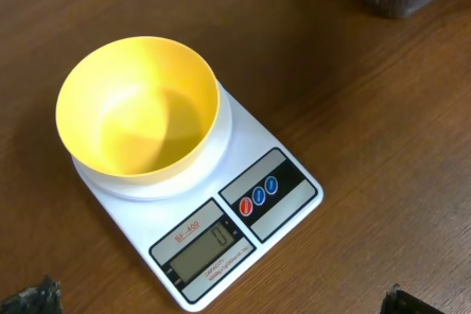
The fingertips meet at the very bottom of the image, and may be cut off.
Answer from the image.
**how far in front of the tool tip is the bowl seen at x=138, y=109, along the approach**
22.5cm.

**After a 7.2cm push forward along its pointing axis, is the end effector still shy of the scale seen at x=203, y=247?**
Yes.

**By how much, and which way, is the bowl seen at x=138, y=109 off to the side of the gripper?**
Left by 7.5cm.

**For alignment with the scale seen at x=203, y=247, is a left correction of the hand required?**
Yes.

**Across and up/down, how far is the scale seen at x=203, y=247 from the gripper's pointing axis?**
Left by 1.8cm, down by 9.5cm.

